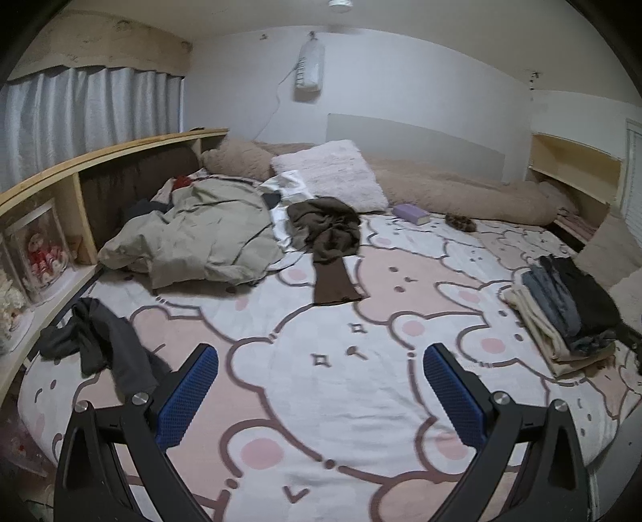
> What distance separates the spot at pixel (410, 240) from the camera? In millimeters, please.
749
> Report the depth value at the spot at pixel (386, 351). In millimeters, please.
373
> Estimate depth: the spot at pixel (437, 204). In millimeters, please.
988
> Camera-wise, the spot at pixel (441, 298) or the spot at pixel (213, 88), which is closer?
spot at pixel (441, 298)
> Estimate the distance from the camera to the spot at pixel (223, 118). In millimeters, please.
1110
